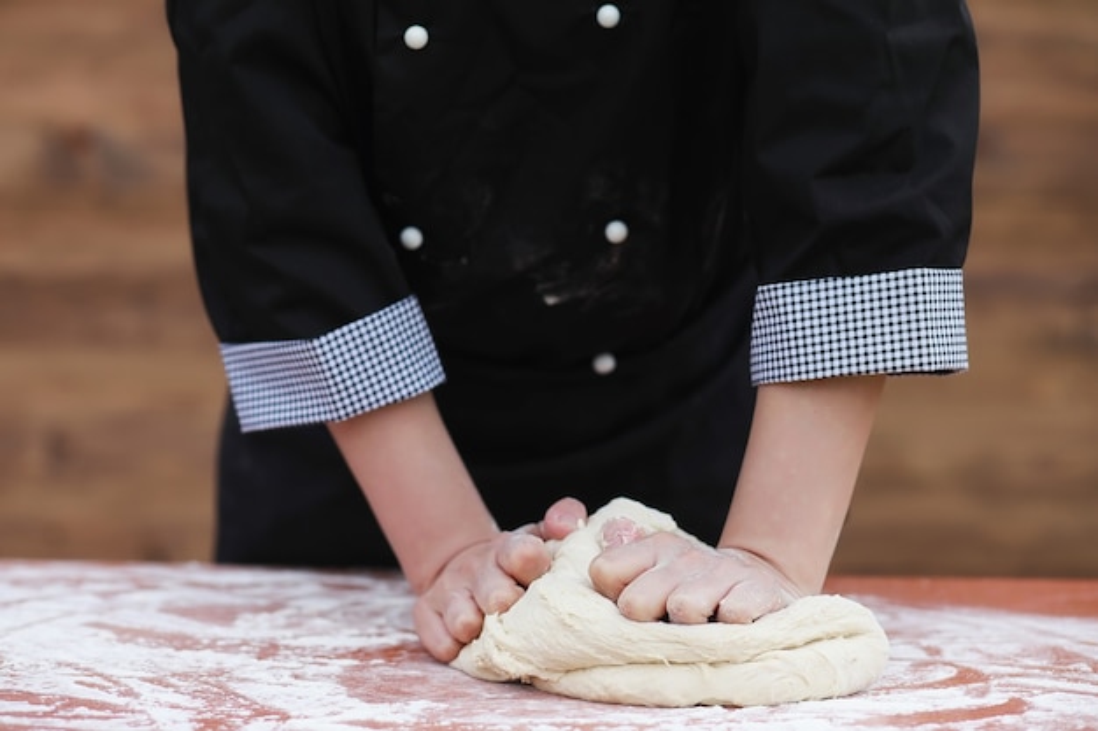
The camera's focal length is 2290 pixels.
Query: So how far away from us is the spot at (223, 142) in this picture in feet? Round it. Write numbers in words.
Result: Five feet
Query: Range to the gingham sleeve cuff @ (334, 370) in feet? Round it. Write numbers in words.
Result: Five feet
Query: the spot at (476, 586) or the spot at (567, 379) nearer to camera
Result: The spot at (476, 586)
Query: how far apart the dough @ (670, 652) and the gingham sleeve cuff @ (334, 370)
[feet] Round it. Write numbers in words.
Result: One foot
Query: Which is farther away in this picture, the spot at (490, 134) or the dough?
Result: The spot at (490, 134)
